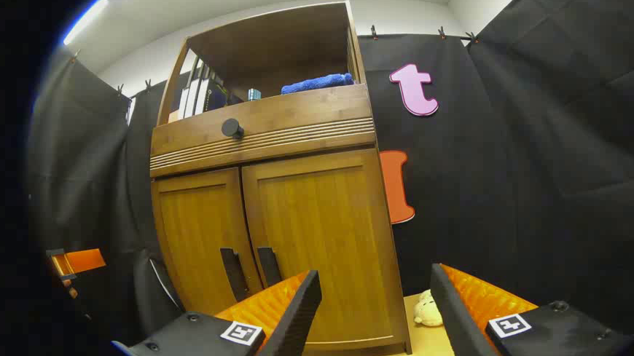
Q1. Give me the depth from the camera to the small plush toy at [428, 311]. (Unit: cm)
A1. 55.0 cm

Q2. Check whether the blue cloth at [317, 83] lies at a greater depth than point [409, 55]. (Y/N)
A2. N

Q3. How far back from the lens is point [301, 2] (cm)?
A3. 191.9 cm

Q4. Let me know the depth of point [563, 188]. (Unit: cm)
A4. 49.2 cm

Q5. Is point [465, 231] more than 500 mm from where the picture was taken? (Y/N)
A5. Y

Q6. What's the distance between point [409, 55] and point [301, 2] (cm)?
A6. 191.2 cm

